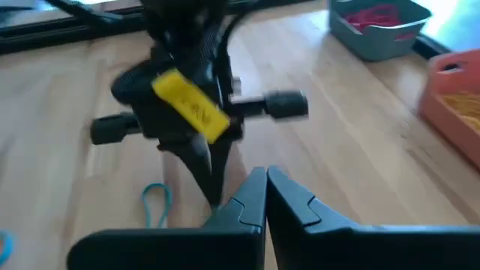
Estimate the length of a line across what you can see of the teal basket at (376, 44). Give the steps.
Physical size: about 13.2 cm
Edge pixels: (331, 30), (420, 30)
Size in the image = 420 - 331 = 89 px
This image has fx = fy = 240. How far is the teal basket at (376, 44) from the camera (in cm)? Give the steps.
Distance = focal length * physical size / size in the image = 240 * 13.2 / 89 = 35.6 cm
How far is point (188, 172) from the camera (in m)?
0.265
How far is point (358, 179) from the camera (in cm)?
25.0
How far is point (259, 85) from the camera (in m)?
0.356
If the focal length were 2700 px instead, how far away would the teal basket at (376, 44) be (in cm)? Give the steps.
Distance = focal length * physical size / size in the image = 2700 * 13.2 / 89 = 400.4 cm
